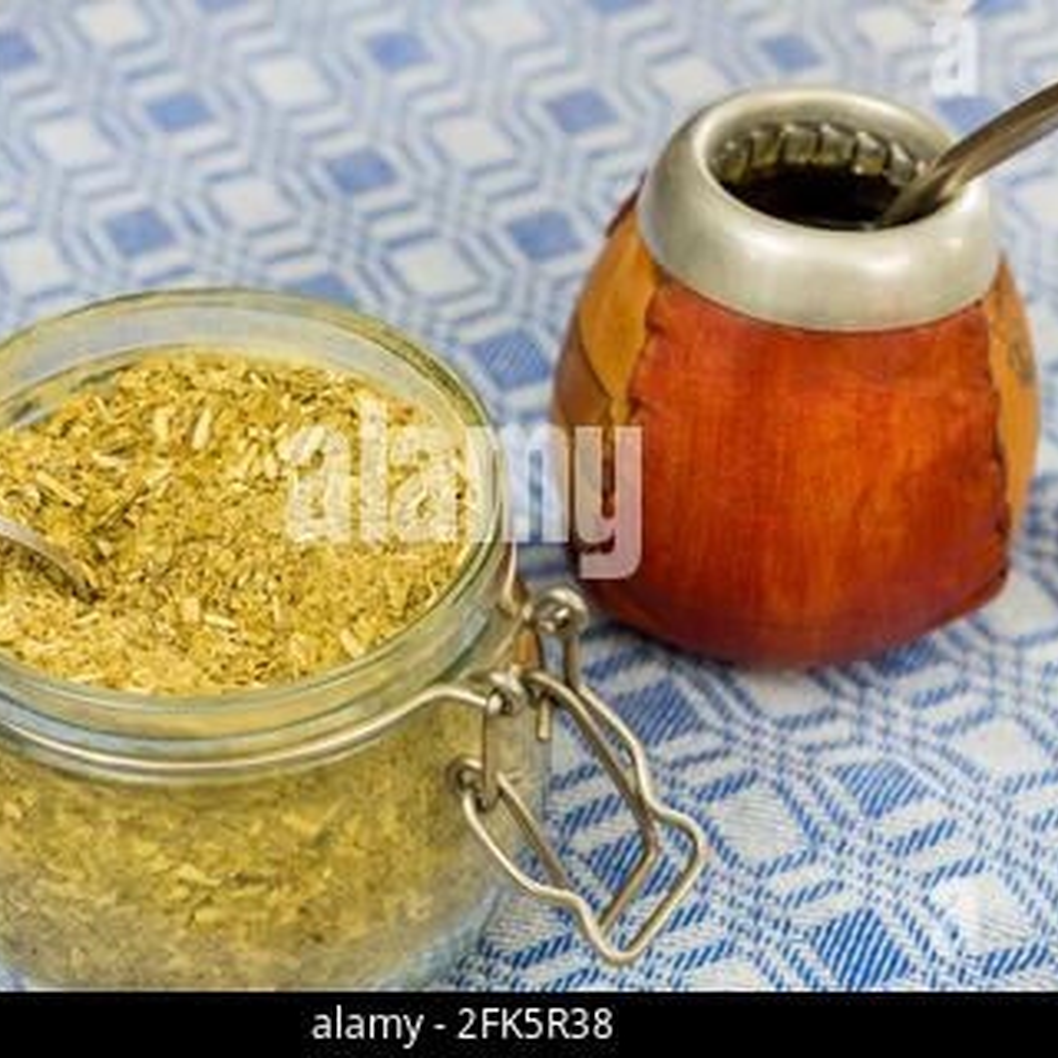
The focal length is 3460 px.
Is the width of the metal clasp on jar above 0.07 m?
A. No
B. Yes
A
Say how far the jar rim seen at (x=243, y=699) is from the leather-covered gourd seen at (x=801, y=447).
A. 0.350 m
B. 0.127 m
C. 0.211 m
B
0.2 m wide hole, the leather-covered gourd seen at (x=801, y=447) pass or not
A. No
B. Yes
B
Tell me the distance from the viewpoint to the leather-covered gourd seen at (x=801, y=447).
A. 0.602 m
B. 1.295 m
A
